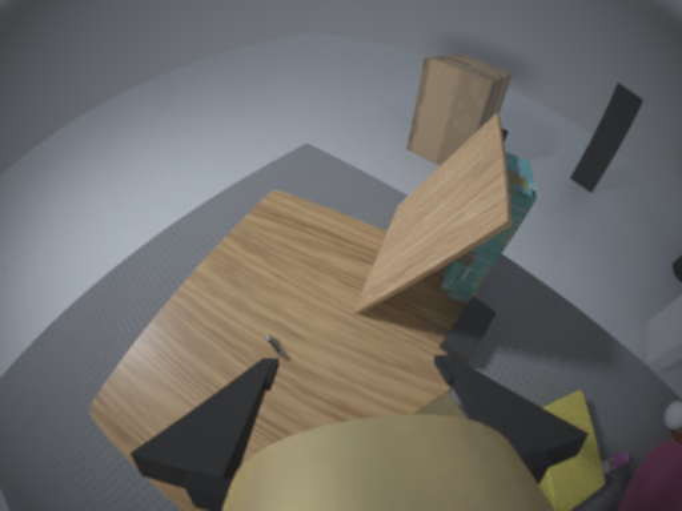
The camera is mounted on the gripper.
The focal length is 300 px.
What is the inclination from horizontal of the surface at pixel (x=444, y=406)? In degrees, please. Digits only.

0

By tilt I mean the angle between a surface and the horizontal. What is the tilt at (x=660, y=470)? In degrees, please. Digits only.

18

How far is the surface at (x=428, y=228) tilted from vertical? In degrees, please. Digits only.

25

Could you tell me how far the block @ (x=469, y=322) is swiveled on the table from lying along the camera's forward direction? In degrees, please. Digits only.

39

